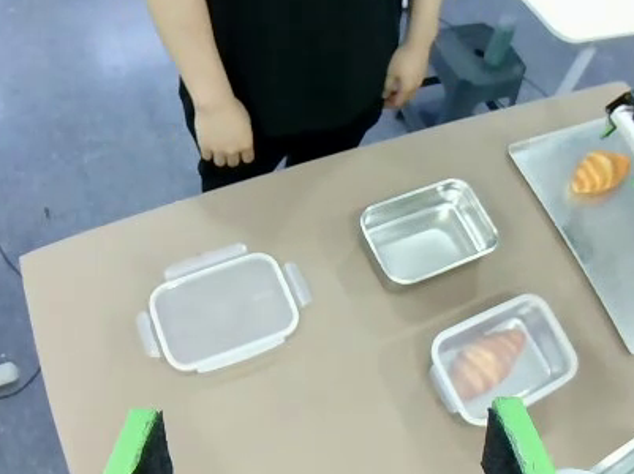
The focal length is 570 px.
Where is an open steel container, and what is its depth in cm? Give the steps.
Location: (430, 231)
Opposite edges: (372, 253), (483, 209)
Size in the image = sqrt((483 - 372)^2 + (253 - 209)^2) = 119 px
Real size: about 17.7 cm
Depth = focal length * real size / size in the image = 570 * 17.7 / 119 = 84.8 cm
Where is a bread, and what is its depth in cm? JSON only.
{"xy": [598, 174], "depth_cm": 89.4}
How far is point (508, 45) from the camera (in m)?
1.619
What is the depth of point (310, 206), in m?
0.853
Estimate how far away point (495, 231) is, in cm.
80.6
